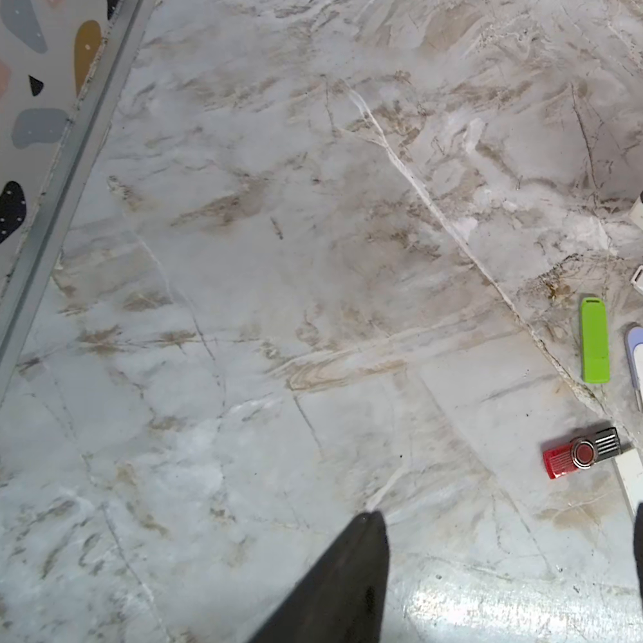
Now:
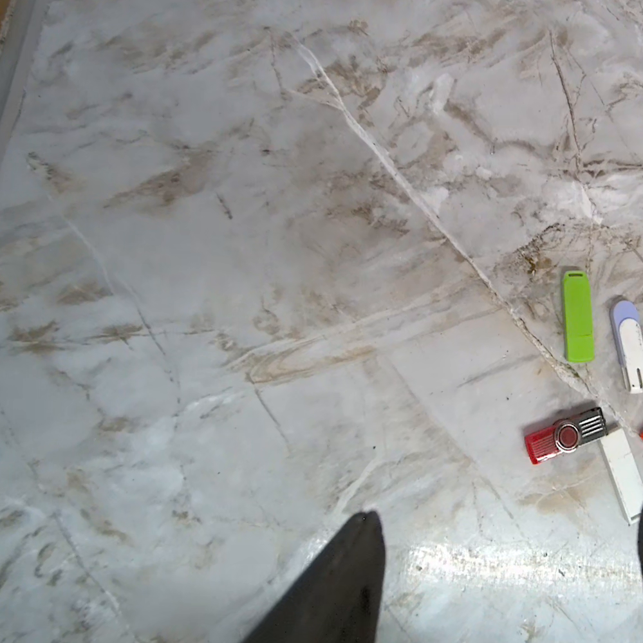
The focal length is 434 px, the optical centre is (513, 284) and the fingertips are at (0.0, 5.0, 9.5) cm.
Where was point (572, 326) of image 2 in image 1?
[589, 348]
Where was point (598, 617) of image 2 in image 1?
[611, 636]
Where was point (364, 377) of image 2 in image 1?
[394, 389]
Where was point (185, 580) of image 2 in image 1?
[217, 577]
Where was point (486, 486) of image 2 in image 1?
[505, 499]
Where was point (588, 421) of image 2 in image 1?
[603, 440]
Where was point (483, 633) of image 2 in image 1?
out of view
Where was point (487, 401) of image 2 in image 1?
[508, 417]
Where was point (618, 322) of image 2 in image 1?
[632, 347]
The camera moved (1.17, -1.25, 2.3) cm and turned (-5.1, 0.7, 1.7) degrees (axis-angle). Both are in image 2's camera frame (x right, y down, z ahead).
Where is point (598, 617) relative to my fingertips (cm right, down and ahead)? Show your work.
In image 1: (611, 636)
Lens distortion: small
Corrected for the turn = (611, 636) rotated by (5.1, -0.7, -1.7) degrees = (609, 573)
Parallax in y = 573 - 617 = -44 px
Pixels from centre = 573 - 284 = 289 px
Depth = (focal length × move down - pixels from centre × move ahead) / parallax = (434 × (-1.25) - 289 × 2.3) / (-44) = (-542.5 - 664.7) / (-44) = -1207.2 / (-44) = 27.4 cm
Right of the camera ≈ 5.4 cm
Down from the camera ≈ 19.6 cm
Offset = (right, down, depth) - fingertips = (5.4, 19.6, 27.4) - (0.0, 5.0, 9.5) = (5.4, 14.6, 17.9) cm
Would the fingertips close on that exact spot? no
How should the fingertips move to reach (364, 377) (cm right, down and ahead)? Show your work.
In image 1: (394, 389)
Lens distortion: small
Corrected for the turn = (394, 389) rotated by (5.1, -0.7, -1.7) degrees = (393, 353)
Parallax in x = 393 - 364 = 29 px
Pixels from centre = 393 - 513 = -120 px
Depth = (focal length × move right - pixels from centre × move ahead) / parallax = (434 × 1.17 - (-120) × 2.3) / 29 = (507.78 - (-276)) / 29 = 783.78 / 29 = 27.0 cm
Right of the camera ≈ -9.2 cm
Down from the camera ≈ 5.4 cm
Offset = (right, down, depth) - fingertips = (-9.2, 5.4, 27.0) - (0.0, 5.0, 9.5) = (-9.2, 0.4, 17.5) cm
Would the fingertips close on that exact spot? no
